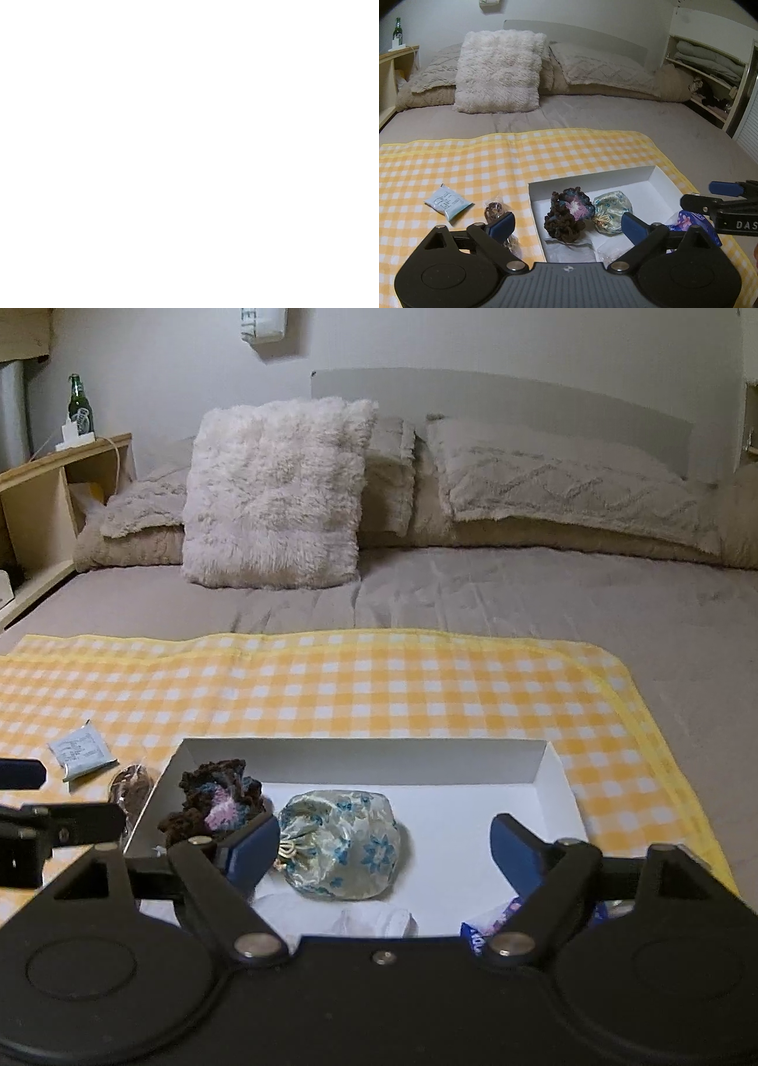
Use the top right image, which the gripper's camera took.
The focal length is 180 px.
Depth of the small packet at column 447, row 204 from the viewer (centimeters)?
28.0cm from the camera.
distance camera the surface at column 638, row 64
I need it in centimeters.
That's 104.2cm.
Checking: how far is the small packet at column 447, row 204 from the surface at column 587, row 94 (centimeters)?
Straight line: 84.7cm.
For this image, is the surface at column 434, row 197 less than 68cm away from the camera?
Yes.
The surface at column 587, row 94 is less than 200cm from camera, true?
Yes.
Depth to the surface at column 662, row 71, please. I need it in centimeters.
118.4cm or so.
